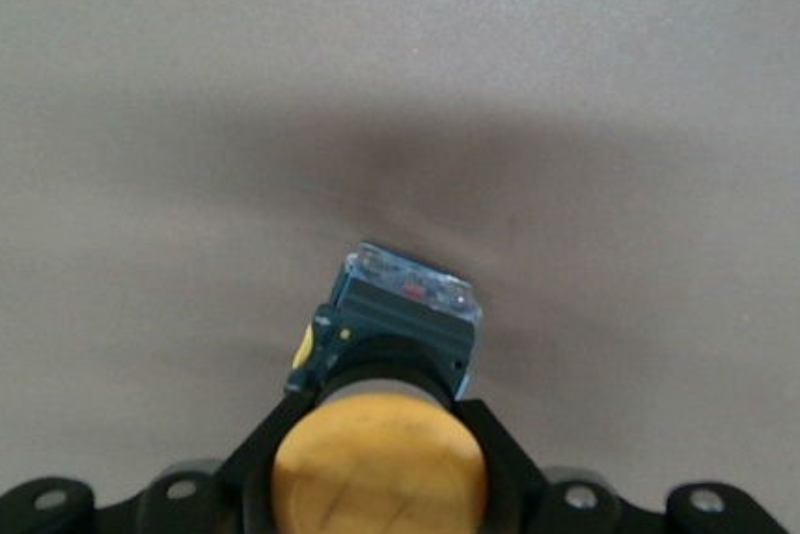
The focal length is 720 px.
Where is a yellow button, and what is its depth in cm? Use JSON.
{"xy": [379, 475], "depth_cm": 12.0}
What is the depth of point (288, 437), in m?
0.123
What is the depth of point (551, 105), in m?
0.196
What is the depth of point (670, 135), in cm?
19.7
